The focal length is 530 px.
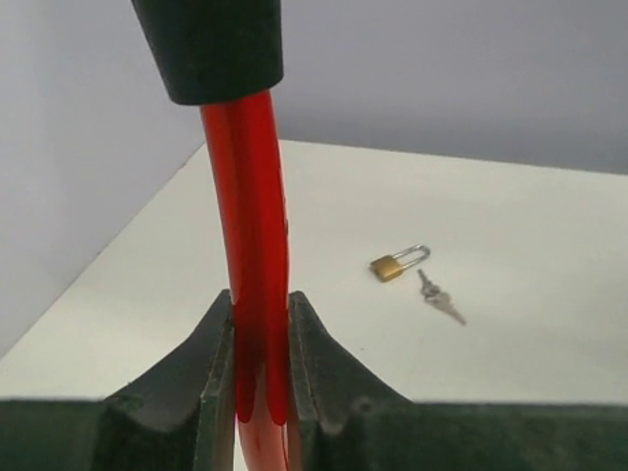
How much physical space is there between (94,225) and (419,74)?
0.513 metres

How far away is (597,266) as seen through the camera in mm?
605

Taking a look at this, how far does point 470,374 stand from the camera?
0.523m

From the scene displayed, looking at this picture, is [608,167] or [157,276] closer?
[157,276]

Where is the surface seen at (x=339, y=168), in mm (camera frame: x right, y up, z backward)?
(37, 102, -814)

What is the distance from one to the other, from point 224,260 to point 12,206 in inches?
10.28

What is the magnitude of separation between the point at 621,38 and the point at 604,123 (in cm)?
11.5

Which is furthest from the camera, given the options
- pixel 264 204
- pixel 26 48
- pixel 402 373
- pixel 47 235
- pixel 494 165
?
pixel 494 165

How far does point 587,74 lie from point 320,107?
0.388m

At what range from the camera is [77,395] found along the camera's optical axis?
1.830 ft

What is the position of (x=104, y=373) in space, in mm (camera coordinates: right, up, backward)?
(-234, -154, -576)

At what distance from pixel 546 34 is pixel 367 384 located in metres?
0.722

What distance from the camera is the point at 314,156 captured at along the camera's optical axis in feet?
2.778

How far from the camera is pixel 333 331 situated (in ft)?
1.913

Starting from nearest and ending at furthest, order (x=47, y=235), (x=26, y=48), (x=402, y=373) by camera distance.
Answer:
(x=402, y=373), (x=26, y=48), (x=47, y=235)

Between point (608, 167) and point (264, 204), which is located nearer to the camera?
point (264, 204)

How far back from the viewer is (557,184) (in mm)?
718

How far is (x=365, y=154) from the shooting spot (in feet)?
2.724

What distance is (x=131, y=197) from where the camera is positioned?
774 mm

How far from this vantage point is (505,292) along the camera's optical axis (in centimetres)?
59.3

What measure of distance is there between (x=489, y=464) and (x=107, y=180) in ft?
2.476

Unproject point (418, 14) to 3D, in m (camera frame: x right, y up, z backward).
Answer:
(0.141, 0.301, -0.730)
